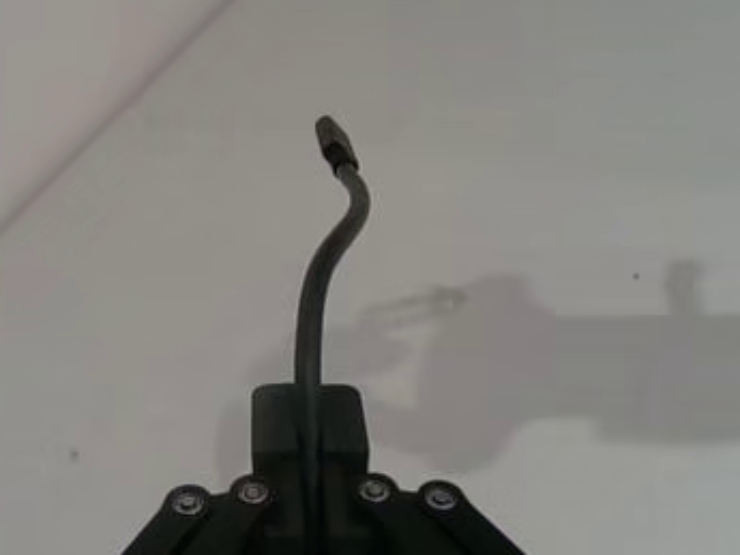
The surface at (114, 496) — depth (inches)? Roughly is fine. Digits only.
13
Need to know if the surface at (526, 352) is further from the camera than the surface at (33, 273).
no
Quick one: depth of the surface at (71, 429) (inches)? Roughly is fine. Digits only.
14
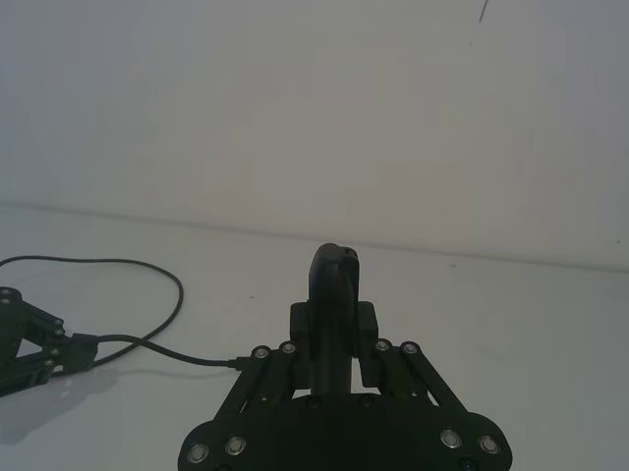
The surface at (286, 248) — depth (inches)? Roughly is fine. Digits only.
20
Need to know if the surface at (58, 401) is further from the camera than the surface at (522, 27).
no
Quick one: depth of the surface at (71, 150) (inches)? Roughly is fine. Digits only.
22
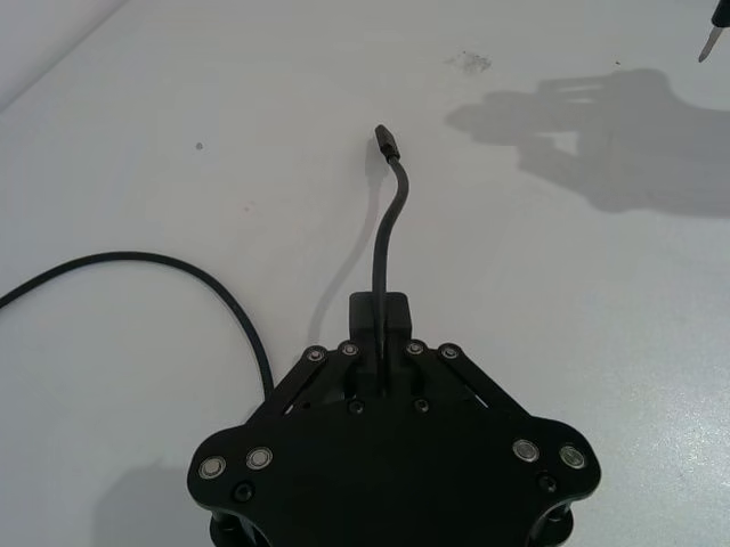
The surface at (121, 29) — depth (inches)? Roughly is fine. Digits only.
14
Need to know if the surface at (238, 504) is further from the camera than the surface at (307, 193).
no
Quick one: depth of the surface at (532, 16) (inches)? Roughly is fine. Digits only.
12
